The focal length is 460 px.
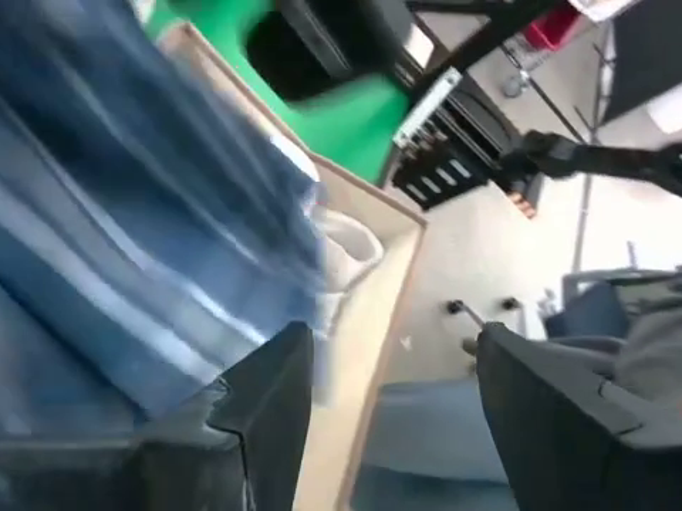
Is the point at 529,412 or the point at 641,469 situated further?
the point at 529,412

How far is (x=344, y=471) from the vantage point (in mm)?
329

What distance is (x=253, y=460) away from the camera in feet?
0.199

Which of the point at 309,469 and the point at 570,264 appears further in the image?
the point at 570,264

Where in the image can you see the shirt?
(66,227)

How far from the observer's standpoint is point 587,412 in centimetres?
6.3

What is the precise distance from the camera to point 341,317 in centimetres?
46.5

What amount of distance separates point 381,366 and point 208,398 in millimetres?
321

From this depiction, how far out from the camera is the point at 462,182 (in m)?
0.959

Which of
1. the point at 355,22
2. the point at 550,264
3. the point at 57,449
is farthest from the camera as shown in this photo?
the point at 550,264

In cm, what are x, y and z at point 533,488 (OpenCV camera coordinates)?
(3.3, 4.0, 7.7)

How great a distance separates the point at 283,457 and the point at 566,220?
285.5 centimetres

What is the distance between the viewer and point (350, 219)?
0.462 m

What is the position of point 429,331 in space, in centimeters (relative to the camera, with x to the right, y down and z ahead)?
(34.6, 29.6, 178.0)

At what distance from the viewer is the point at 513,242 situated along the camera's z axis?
2.247 metres

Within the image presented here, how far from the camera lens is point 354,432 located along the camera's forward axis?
34.7 centimetres

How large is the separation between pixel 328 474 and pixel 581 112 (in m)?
3.508

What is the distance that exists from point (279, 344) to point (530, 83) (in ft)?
10.664
